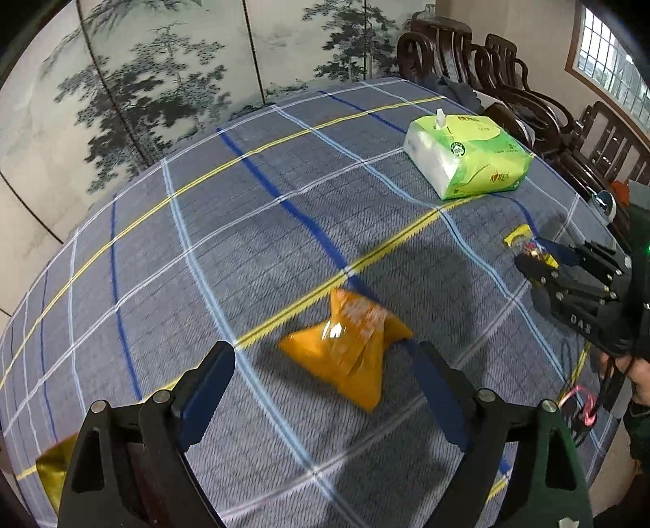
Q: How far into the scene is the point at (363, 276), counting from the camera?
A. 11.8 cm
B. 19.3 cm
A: B. 19.3 cm
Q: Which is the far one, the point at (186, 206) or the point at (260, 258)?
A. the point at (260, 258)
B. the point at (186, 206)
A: B. the point at (186, 206)
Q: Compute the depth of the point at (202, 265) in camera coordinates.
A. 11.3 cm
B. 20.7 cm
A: B. 20.7 cm
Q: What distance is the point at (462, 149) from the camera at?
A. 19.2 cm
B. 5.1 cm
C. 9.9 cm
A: A. 19.2 cm
